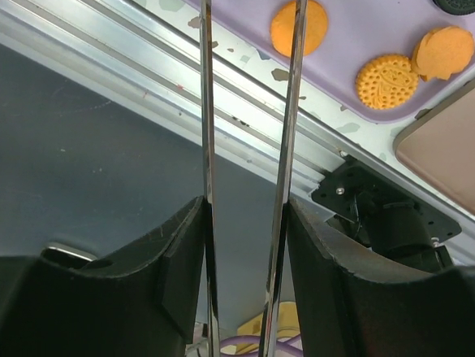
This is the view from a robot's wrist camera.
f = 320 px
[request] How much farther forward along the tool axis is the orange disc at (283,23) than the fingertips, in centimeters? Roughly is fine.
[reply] Looks like 14 cm.
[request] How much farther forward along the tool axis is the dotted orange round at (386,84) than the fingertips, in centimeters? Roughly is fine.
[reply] Looks like 13 cm.
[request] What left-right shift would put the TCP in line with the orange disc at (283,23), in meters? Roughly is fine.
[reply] 0.03 m right or so.
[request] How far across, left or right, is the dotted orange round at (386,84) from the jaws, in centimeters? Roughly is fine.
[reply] Roughly 11 cm right.
